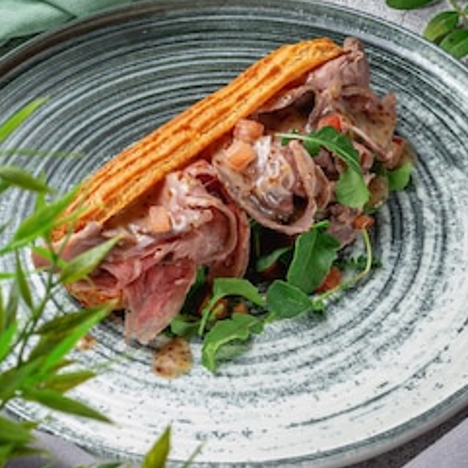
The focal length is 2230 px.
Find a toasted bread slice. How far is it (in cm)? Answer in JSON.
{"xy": [189, 134], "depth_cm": 96.8}
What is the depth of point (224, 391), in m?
0.908
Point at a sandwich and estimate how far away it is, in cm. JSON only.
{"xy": [234, 185], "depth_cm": 95.2}
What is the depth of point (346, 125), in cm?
97.3
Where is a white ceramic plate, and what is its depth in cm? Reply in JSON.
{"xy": [381, 321], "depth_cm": 93.8}
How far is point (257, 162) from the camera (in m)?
0.959
